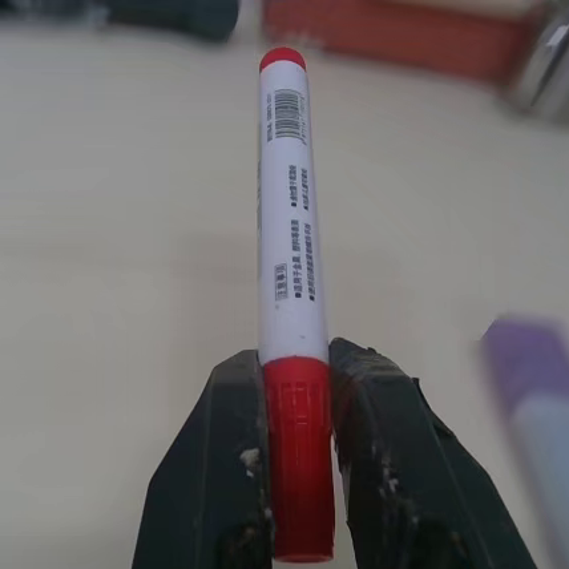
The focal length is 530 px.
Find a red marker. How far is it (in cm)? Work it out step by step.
Position in the image: (294, 333)
Edges: (260, 306), (324, 304)
Span in the image = sqrt((324 - 260)^2 + (306 - 304)^2) = 64 px
Physical span: about 1.2 cm
Distance = focal length * physical span / span in the image = 530 * 1.2 / 64 = 9.9 cm
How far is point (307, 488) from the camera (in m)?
0.081
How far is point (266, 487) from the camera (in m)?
0.064
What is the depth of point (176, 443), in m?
0.070
